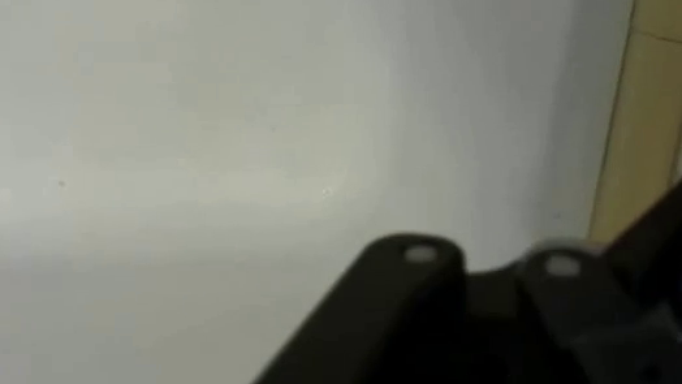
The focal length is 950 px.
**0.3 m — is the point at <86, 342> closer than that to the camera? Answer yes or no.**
no

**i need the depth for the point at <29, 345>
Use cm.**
43.5 cm

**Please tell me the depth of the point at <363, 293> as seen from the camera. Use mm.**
119 mm

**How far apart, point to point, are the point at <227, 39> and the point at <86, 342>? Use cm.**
14.9 cm

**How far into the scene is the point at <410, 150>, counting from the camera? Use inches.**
19.4 in

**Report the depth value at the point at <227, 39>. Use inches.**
18.7 in

